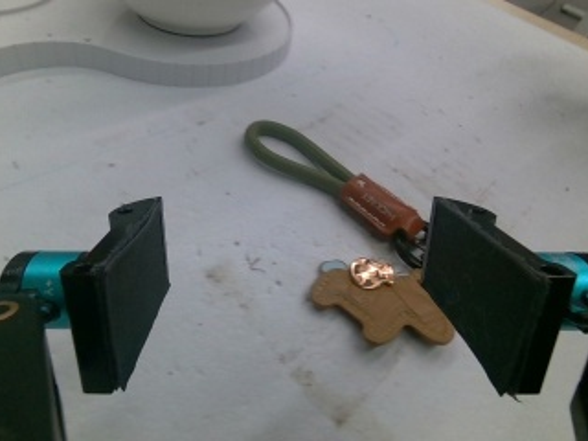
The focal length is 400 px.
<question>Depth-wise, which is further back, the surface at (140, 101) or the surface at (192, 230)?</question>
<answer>the surface at (140, 101)</answer>
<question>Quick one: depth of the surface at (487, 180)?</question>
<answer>9.8 in</answer>
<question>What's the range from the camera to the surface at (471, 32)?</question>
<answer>16.3 in</answer>
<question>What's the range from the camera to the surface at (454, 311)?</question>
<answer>3.9 in</answer>
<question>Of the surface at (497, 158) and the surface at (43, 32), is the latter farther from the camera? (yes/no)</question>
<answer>no</answer>
